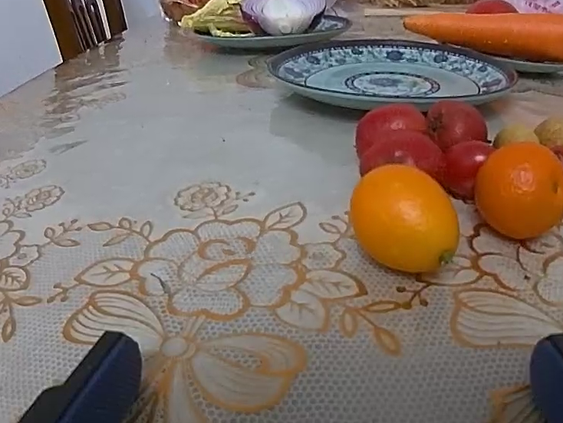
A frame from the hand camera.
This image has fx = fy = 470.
Q1. Reading this photo left to right like a line of text, which comes first, the orange at (401, 216) or the carrot? Format: JSON
A1. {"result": "the orange"}

Q2. To bring the orange at (401, 216) horizontally closer to the carrot, is moving it leftward in the image the wrong way? Format: JSON
A2. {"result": "yes"}

Q3. If the orange at (401, 216) gets picked up only if it is not farther from the camera than the carrot, does the orange at (401, 216) get picked up? Format: JSON
A3. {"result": "yes"}

Q4. First claim: the orange at (401, 216) is not nearer the camera than the carrot. Second claim: the carrot is not nearer the camera than the orange at (401, 216). Which is accurate, the second claim or the first claim? Format: JSON
A4. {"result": "the second claim"}

